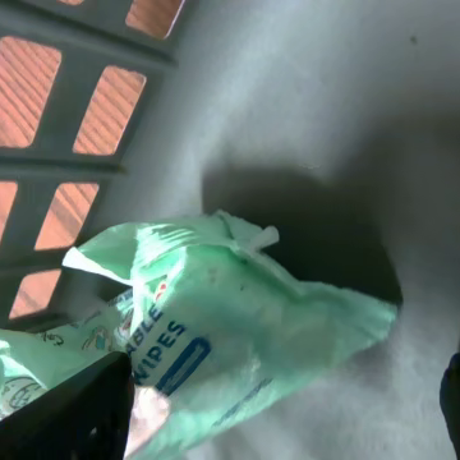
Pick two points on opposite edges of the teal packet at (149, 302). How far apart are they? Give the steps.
Actual size: about 5.8 cm
Edges: (107, 229), (225, 430)
Size in the image = sqrt((225 - 107)^2 + (430 - 229)^2) = 233 px
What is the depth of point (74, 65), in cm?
9.5
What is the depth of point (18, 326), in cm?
14.3
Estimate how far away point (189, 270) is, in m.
0.093
